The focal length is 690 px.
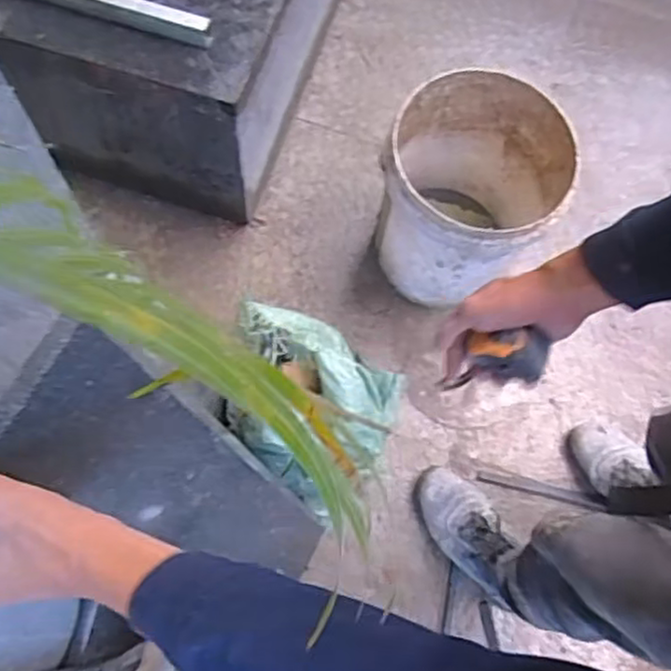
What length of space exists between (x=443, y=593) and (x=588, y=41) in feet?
4.623

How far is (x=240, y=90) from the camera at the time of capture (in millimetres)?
1094

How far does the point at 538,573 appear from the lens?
2.812 feet

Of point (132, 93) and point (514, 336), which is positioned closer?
point (514, 336)

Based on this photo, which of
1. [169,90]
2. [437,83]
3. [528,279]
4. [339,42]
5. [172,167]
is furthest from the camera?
[339,42]

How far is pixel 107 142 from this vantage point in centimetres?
133.0

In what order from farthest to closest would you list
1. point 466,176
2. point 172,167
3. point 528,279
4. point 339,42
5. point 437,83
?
point 339,42
point 466,176
point 172,167
point 437,83
point 528,279

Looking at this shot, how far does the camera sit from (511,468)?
1353mm

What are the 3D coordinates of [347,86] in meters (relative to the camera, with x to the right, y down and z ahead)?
(0.028, -0.597, 1.650)

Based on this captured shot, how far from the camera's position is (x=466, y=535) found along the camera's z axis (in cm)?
122.7

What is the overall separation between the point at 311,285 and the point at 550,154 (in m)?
0.539

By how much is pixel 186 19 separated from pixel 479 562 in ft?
3.352

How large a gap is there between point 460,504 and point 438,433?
0.527 ft

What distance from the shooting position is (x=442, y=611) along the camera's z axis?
49.06 inches

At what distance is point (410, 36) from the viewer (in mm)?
1726

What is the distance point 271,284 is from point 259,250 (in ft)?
0.264

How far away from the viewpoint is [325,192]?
153.7cm

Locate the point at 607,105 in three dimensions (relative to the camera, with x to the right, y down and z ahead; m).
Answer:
(0.679, -0.574, 1.717)

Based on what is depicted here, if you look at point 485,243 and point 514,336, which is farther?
point 485,243

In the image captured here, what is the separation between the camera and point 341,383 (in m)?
1.165

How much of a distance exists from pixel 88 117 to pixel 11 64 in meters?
0.147

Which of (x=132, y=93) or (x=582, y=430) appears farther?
(x=582, y=430)

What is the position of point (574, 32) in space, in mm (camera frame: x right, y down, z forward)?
(618, -785, 1783)
